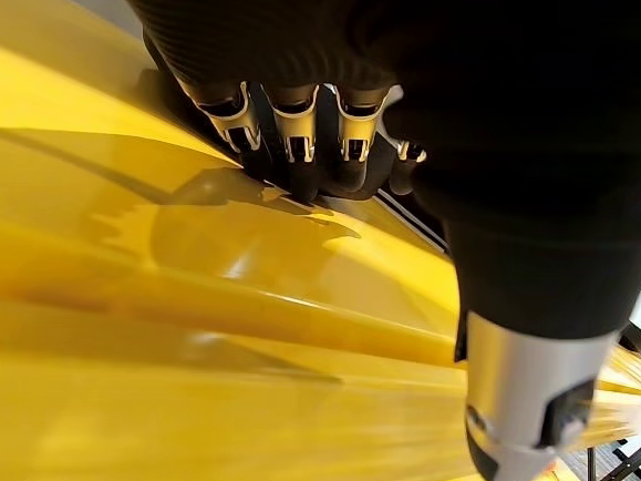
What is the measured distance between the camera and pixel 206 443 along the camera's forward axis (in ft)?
0.212

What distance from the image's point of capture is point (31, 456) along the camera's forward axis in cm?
4.9

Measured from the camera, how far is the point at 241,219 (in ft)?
0.344

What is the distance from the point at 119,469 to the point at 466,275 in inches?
2.79

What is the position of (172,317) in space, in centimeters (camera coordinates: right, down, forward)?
(-2.8, 1.5, 6.5)

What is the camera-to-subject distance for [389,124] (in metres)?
0.067

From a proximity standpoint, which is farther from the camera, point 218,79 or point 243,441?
point 218,79

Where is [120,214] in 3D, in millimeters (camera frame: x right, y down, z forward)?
(-41, -5, 71)

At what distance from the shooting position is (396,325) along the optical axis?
0.098 metres

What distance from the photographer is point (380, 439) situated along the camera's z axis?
0.094 m

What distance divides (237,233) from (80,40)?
166 mm

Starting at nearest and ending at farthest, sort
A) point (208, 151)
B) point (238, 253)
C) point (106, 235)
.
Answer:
point (106, 235)
point (238, 253)
point (208, 151)

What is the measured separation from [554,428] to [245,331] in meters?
0.066

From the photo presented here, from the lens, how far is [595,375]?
0.063 m

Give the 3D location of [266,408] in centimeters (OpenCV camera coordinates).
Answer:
(-1.1, 3.4, 6.8)

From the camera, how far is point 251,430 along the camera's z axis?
6.9 centimetres

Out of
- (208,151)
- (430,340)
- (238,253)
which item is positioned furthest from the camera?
(208,151)

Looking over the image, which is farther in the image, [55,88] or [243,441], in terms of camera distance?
[55,88]

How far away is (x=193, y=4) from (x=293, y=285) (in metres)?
0.060

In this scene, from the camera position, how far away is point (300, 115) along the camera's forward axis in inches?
5.61

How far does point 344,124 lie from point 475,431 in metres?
0.121

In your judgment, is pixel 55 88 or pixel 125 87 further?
pixel 125 87
